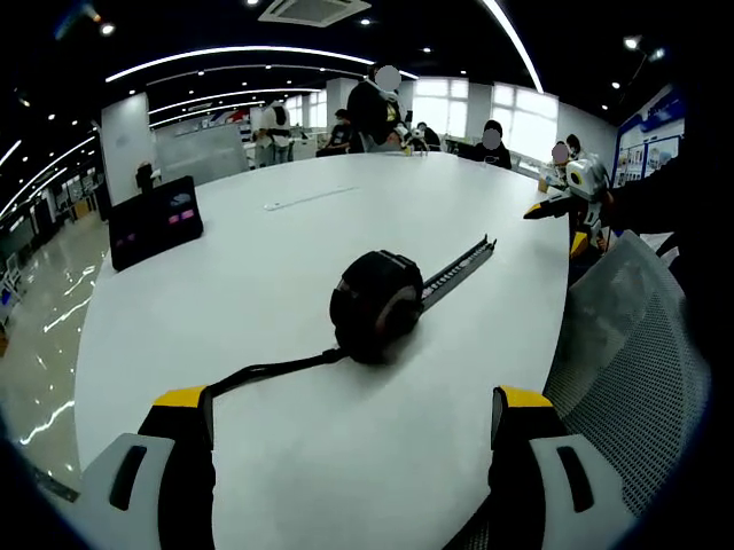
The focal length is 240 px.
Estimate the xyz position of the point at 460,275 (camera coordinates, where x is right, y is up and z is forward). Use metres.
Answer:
(0.132, 0.006, 0.310)

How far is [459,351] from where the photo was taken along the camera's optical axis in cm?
22.3

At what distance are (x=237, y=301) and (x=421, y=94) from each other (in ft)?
21.551

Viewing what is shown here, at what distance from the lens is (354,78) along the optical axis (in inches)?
187.54

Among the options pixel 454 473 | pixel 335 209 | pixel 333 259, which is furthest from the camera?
pixel 335 209

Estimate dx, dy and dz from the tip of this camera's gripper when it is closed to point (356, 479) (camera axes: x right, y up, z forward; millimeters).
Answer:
(-8, -80, 11)

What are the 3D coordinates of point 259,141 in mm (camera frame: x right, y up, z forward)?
(-1118, 1511, 2166)

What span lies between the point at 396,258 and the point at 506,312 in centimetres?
18.4

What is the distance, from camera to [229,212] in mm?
528

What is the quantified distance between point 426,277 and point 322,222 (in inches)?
9.42

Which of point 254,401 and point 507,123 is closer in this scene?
point 254,401

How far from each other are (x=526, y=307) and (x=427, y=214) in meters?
0.316

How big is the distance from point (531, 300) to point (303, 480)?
0.345 metres

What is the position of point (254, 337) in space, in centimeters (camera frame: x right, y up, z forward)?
(-11.2, -5.9, 22.9)

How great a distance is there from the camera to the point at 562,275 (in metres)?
0.340

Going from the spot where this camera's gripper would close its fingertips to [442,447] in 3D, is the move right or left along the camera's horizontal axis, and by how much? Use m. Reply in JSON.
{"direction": "right", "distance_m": 0.057}

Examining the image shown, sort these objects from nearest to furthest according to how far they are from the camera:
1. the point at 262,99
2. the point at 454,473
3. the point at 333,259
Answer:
the point at 454,473, the point at 333,259, the point at 262,99

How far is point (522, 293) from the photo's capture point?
0.299 m

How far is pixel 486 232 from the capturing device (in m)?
0.466

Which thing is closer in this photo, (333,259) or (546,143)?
(333,259)

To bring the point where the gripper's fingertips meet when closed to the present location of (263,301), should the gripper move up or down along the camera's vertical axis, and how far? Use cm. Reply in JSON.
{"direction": "up", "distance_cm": 3.2}

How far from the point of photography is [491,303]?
0.932 ft

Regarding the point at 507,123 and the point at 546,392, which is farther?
the point at 507,123

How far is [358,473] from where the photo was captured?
13.0cm

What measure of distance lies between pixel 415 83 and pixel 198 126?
19.239 ft

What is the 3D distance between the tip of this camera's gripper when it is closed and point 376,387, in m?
0.083

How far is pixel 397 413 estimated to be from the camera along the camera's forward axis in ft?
0.563
